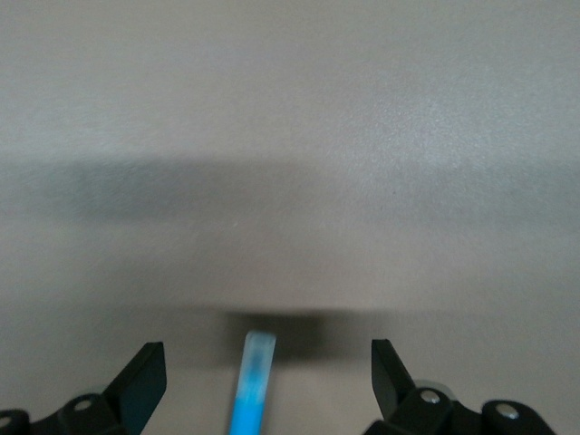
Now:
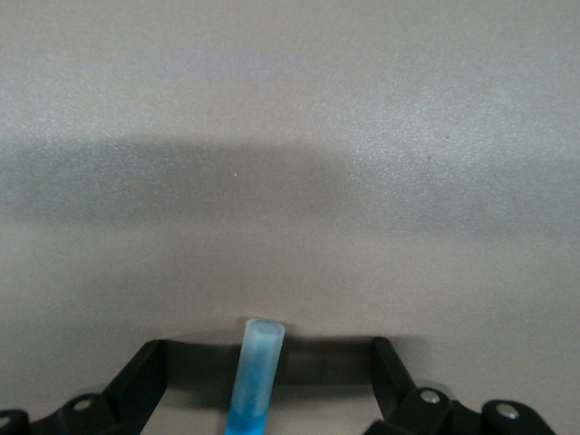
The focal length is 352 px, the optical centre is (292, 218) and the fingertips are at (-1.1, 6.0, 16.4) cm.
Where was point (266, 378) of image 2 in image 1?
[261, 377]
